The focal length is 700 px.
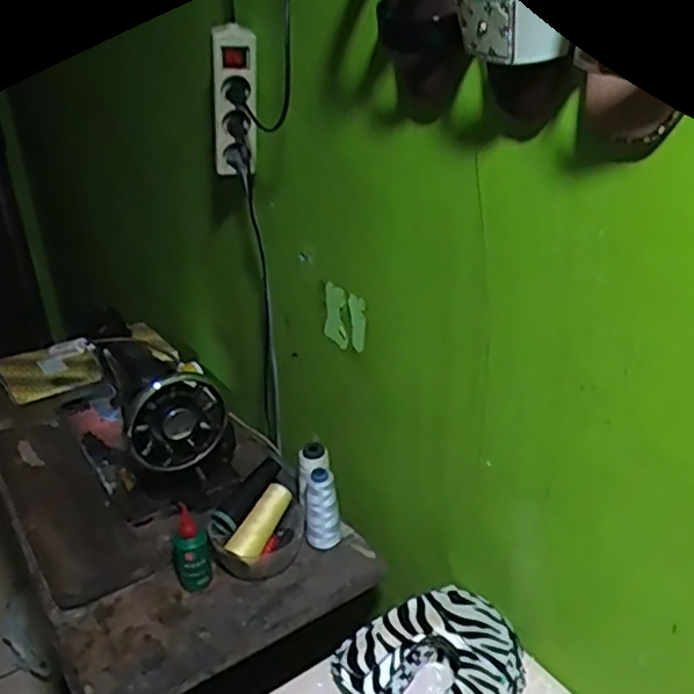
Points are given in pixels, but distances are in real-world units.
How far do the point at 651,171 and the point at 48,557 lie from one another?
90.9 centimetres

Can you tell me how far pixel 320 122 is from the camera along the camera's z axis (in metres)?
0.886

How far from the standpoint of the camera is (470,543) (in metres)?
0.833

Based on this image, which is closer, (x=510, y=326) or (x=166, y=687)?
(x=510, y=326)

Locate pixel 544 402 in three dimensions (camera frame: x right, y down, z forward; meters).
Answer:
(0.185, 0.052, 0.657)

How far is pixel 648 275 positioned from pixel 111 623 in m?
0.719

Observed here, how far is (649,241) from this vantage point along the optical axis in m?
0.517

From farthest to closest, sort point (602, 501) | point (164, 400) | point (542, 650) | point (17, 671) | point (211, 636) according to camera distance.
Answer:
point (17, 671) > point (164, 400) > point (211, 636) > point (542, 650) > point (602, 501)

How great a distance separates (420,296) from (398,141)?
173 mm

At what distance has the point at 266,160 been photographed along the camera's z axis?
1009 mm

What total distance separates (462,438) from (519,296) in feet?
0.722

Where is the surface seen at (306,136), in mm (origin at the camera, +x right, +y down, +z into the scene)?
(-53, -277, 926)

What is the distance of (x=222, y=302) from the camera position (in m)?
1.403

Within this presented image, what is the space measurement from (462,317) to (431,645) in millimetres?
348

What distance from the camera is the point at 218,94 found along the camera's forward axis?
3.186 feet

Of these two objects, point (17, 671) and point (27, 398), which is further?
point (17, 671)

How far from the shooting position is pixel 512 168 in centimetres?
61.2

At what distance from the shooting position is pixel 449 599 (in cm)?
77.2

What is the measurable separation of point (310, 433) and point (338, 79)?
21.68 inches

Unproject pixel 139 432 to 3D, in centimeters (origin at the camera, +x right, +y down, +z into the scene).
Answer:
(-27.0, 11.1, 91.6)

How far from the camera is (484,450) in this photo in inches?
30.11

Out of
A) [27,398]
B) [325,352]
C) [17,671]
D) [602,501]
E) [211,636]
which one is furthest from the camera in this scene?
[17,671]

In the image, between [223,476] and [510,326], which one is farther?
[223,476]
